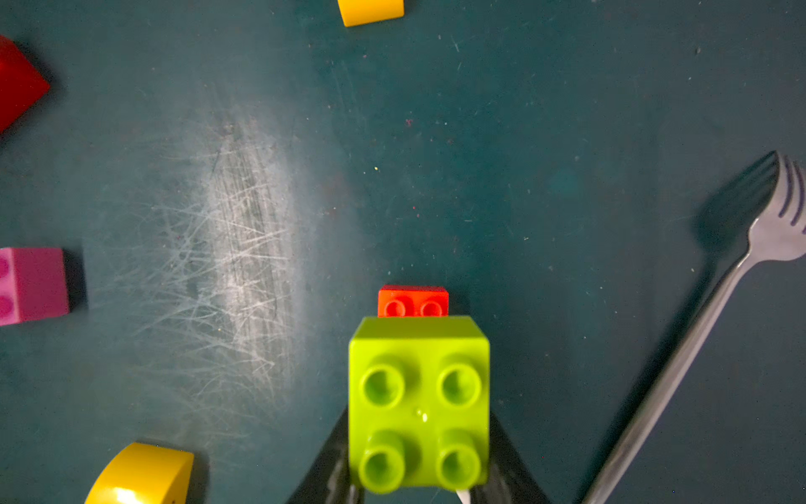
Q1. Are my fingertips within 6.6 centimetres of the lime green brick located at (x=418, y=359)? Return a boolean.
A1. True

